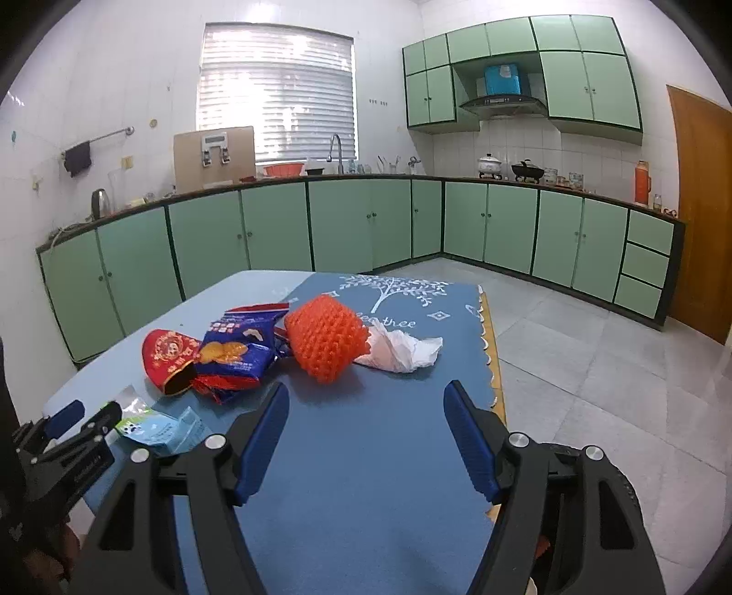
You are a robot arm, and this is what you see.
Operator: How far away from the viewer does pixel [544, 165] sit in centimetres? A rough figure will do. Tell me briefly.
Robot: The distance from the camera to pixel [544, 165] is 196 cm.
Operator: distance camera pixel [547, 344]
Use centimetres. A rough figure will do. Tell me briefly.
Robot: Pixel [547, 344] is at a depth of 119 cm.
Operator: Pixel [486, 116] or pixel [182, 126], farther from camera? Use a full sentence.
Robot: Between pixel [486, 116] and pixel [182, 126], the one lying at greater depth is pixel [486, 116].
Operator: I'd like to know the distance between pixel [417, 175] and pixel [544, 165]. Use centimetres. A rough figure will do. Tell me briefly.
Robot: From pixel [417, 175] to pixel [544, 165] it is 126 cm.
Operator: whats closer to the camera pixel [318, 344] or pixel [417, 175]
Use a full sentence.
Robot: When pixel [318, 344] and pixel [417, 175] are compared by distance to the camera, the closer is pixel [318, 344].
